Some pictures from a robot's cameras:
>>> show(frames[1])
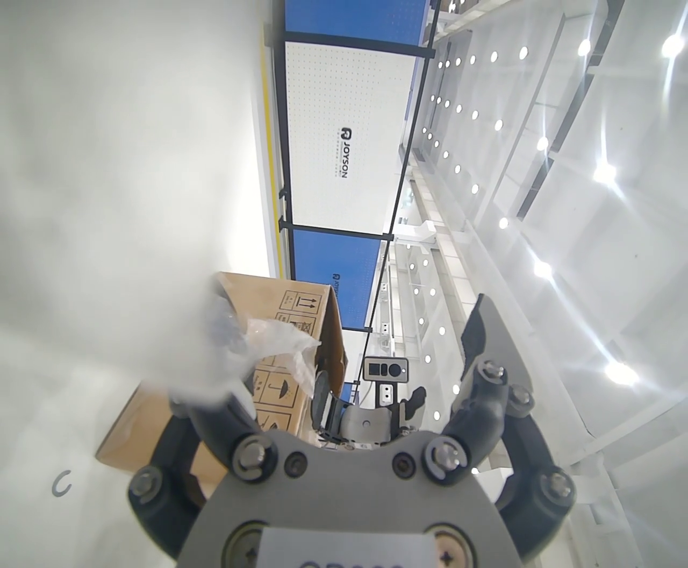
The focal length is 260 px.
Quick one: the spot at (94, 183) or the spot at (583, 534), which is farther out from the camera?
the spot at (583, 534)
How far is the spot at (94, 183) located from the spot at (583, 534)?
about 7.80 meters
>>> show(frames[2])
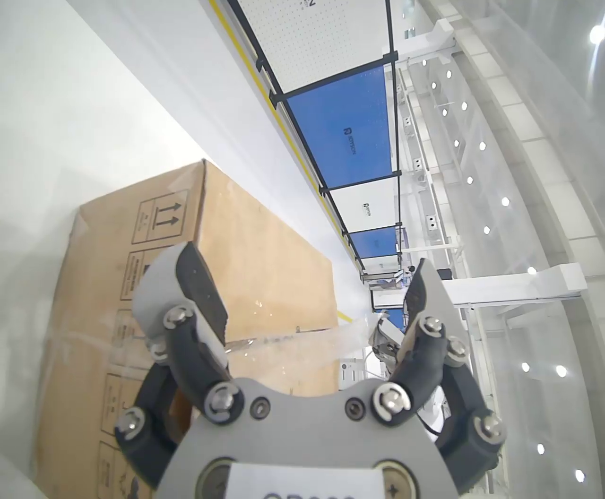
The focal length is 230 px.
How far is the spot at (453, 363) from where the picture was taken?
about 0.07 meters
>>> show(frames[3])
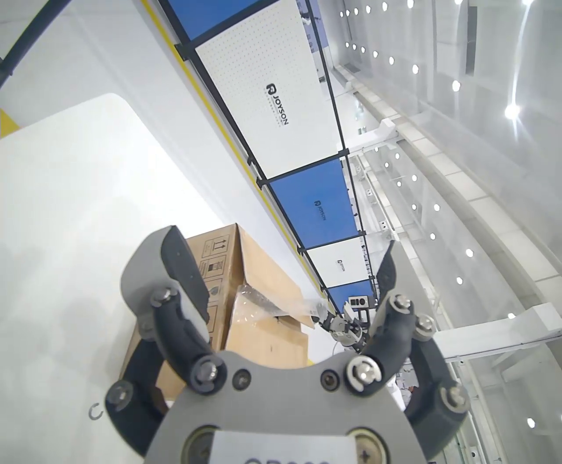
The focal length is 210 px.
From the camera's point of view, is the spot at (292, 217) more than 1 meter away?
yes
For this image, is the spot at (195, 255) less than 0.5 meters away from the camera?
yes
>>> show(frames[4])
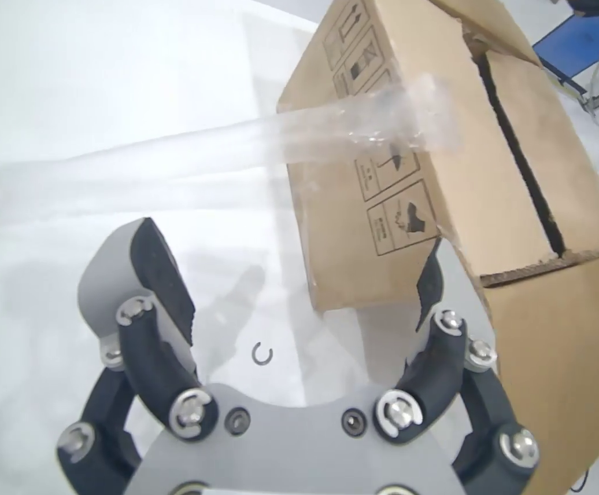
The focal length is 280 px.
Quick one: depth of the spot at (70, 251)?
about 0.19 meters
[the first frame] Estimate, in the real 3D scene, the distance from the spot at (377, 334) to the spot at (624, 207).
about 6.12 meters
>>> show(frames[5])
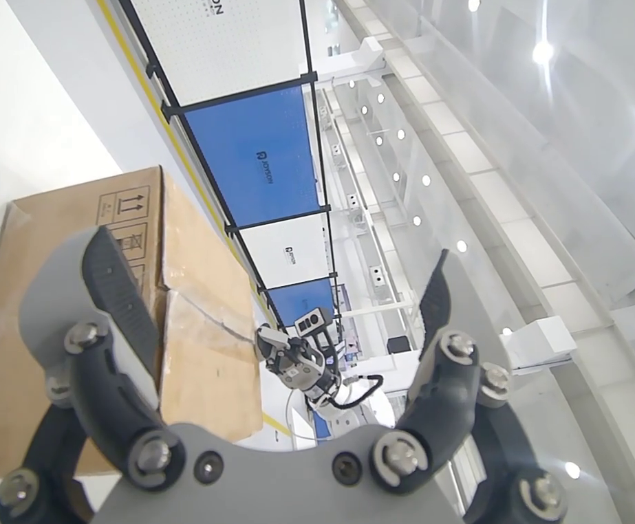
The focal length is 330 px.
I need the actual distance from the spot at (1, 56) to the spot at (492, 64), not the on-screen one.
about 8.44 meters
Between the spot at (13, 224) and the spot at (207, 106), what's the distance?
about 2.43 meters
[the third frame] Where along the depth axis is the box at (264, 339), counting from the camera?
about 0.32 meters
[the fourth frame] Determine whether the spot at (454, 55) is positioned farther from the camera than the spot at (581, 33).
no
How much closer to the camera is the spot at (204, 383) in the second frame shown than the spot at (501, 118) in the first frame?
6.77 meters
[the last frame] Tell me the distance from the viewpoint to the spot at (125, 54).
about 1.81 meters
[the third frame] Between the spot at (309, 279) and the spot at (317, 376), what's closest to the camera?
the spot at (317, 376)
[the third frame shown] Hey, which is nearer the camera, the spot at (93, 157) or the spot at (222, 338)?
the spot at (222, 338)
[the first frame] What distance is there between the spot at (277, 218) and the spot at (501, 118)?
about 7.60 meters
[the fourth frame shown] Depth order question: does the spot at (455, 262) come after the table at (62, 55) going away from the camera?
no
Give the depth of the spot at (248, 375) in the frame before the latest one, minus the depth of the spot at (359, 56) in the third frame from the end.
-8.29 meters
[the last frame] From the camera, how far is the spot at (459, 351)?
about 0.09 meters
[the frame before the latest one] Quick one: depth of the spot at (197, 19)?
about 0.29 meters
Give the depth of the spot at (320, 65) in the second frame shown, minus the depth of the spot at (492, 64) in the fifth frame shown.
-4.81 meters
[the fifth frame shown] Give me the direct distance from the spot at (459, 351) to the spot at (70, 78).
about 1.88 meters
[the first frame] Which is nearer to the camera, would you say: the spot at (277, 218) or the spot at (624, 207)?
the spot at (277, 218)
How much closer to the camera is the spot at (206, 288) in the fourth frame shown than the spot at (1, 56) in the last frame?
0.05 meters
